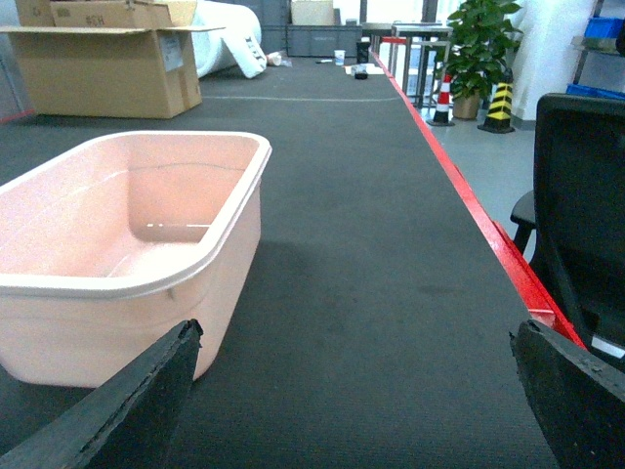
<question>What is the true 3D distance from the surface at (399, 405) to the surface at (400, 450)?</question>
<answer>0.039 m</answer>
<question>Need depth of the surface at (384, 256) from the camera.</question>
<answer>0.541 m</answer>
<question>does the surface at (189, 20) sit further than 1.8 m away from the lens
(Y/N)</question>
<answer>N</answer>
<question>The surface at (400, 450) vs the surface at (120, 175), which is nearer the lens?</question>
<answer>The surface at (400, 450)</answer>
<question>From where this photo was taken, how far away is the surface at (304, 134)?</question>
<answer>1.075 m</answer>
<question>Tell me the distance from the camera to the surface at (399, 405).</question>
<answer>0.340 m</answer>
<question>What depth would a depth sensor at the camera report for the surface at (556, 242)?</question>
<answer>0.896 m</answer>
